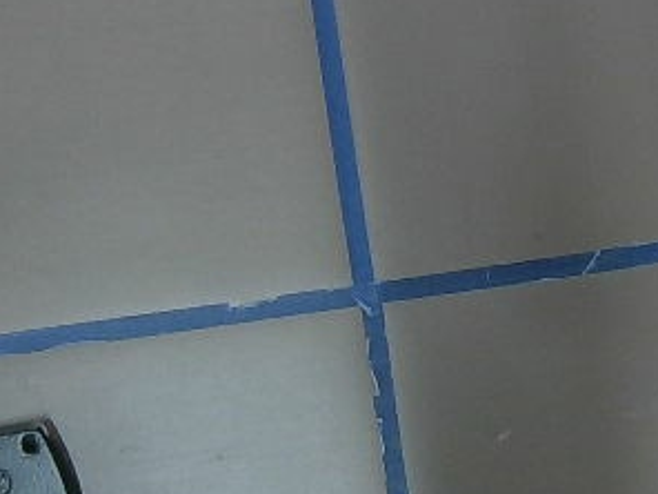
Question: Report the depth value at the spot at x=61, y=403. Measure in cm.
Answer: 48.0 cm.

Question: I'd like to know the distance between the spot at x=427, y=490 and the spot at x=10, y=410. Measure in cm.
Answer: 19.5 cm.

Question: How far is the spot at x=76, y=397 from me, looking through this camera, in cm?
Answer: 48.0 cm.

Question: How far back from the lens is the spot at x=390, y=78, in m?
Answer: 0.472 m.

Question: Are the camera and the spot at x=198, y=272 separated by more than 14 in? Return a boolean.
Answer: True

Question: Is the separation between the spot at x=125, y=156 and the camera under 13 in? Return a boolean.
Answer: False

